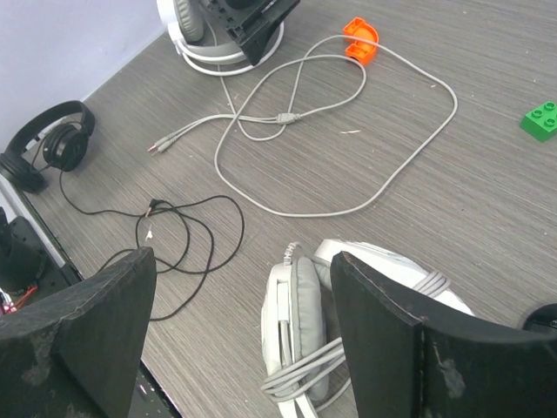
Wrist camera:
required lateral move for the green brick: right
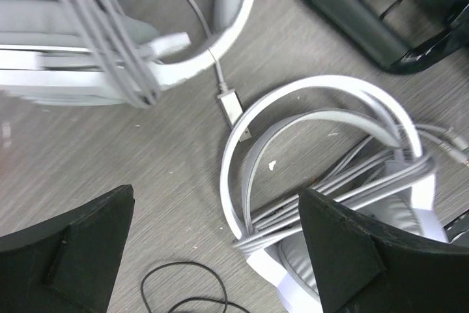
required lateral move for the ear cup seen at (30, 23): left
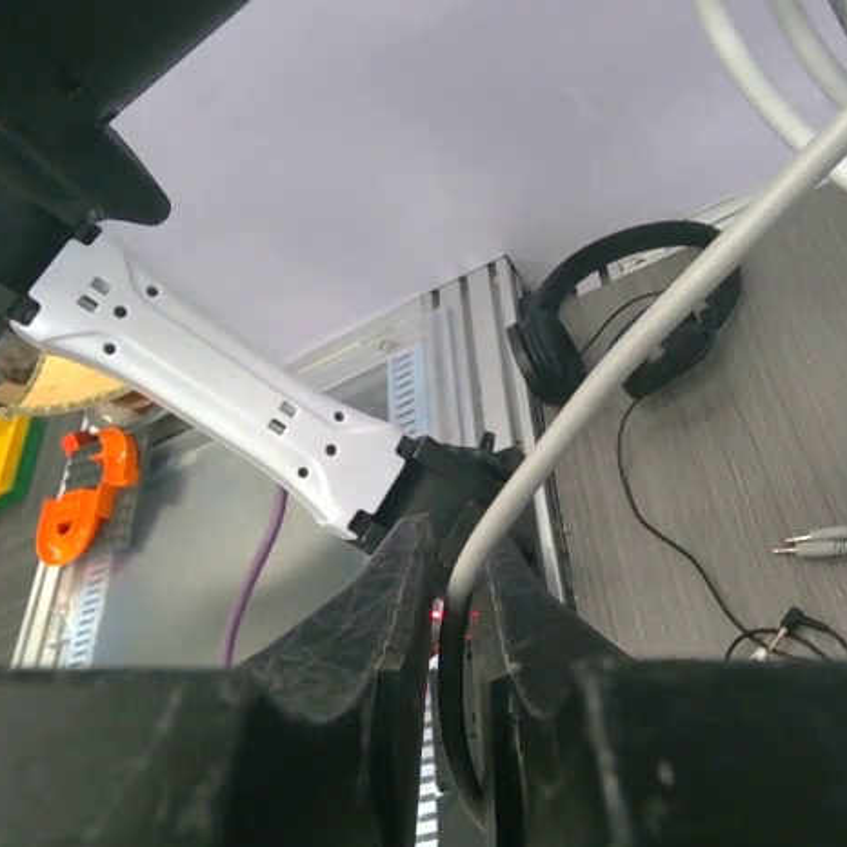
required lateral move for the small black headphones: right
